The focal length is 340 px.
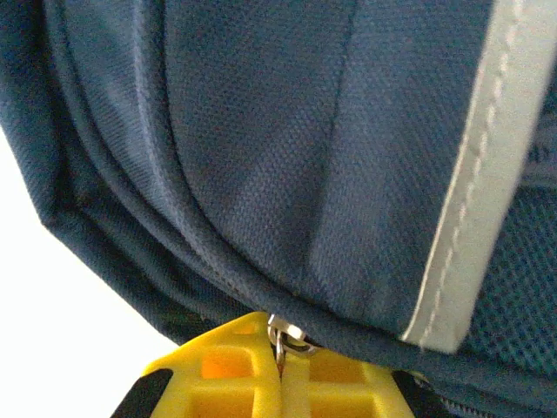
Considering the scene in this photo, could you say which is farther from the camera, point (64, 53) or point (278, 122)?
point (64, 53)

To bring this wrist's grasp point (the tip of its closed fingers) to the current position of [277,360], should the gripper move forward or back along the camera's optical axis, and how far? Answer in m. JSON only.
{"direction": "back", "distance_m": 0.026}

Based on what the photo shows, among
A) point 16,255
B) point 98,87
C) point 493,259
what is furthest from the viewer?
point 16,255

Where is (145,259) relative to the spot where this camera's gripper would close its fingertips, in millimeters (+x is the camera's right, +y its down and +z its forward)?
(-41, -19, 8)

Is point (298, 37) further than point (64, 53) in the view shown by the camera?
No

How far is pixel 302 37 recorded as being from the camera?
64mm

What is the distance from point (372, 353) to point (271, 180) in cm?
3.7

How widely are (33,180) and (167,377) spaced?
0.236ft

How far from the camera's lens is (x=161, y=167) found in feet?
0.23

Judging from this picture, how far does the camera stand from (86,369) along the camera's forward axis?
0.15m

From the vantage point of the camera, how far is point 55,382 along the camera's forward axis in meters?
0.15

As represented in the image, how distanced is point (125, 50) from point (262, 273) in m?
0.06

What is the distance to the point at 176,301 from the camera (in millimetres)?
107

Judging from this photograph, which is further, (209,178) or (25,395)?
(25,395)

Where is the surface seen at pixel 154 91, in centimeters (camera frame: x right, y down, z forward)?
(-2.4, -2.3, 6.6)

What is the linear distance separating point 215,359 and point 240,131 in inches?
1.86

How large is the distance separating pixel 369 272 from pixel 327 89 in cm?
3.5

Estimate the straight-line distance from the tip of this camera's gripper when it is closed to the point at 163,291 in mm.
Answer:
39

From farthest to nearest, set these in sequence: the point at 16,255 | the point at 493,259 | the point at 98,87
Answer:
the point at 16,255 > the point at 98,87 > the point at 493,259

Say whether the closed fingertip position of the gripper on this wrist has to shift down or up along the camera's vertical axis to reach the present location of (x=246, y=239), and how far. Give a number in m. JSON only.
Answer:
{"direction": "up", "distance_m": 0.028}

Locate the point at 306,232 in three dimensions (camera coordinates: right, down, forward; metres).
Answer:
(0.006, 0.005, 0.067)

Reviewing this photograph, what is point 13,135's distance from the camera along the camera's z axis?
92mm

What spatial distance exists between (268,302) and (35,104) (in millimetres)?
84

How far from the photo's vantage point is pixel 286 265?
0.07 m

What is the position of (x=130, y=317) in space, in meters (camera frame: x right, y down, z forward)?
(-0.064, 0.048, 0.149)

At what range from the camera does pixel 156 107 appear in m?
0.07

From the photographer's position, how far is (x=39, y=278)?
0.14m
